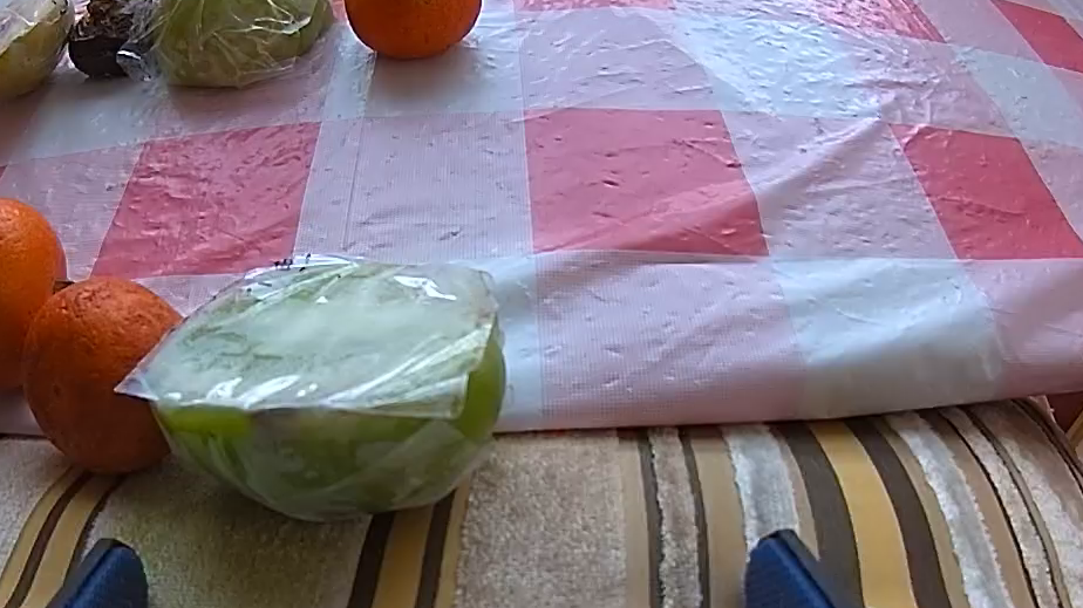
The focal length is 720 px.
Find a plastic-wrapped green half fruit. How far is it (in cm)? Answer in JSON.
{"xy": [329, 386], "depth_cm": 10.3}
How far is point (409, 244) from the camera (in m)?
0.17
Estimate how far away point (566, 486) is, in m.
0.12
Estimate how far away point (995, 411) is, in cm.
14.7
